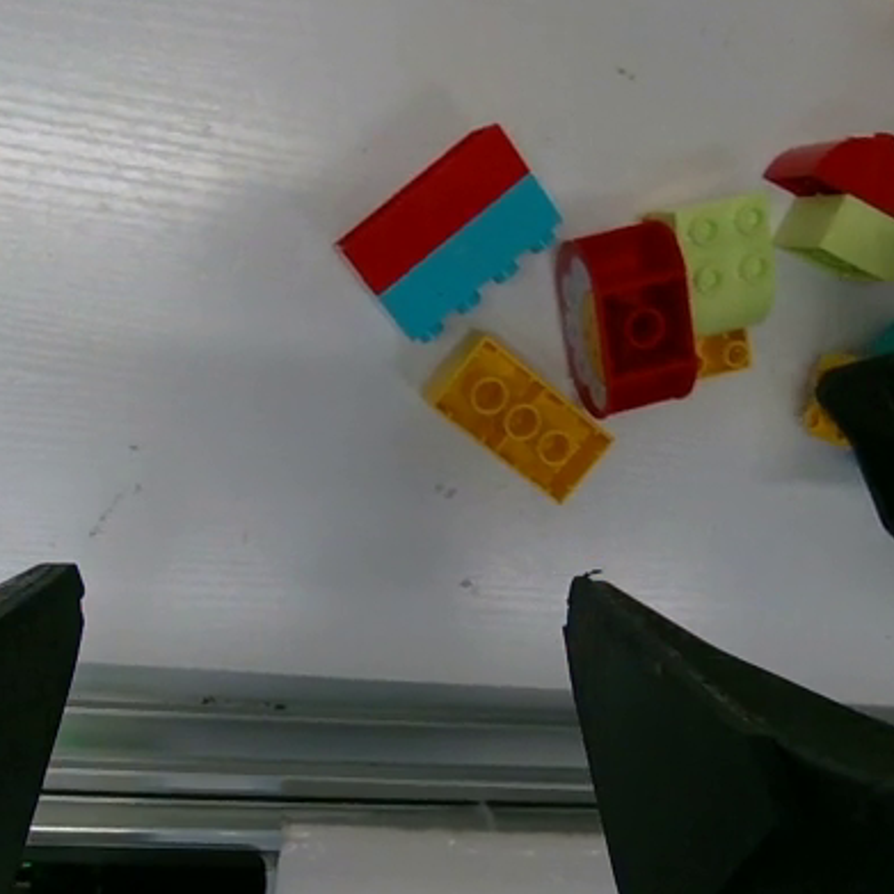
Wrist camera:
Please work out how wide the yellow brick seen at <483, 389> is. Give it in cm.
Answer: 3.1 centimetres
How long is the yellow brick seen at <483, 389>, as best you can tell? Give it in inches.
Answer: 2.6 inches
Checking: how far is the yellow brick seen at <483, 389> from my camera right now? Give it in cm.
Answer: 32.1 centimetres
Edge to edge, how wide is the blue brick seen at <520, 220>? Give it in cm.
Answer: 1.9 centimetres
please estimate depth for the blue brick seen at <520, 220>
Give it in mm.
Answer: 290 millimetres
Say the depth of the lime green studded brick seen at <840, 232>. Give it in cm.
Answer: 30.3 centimetres
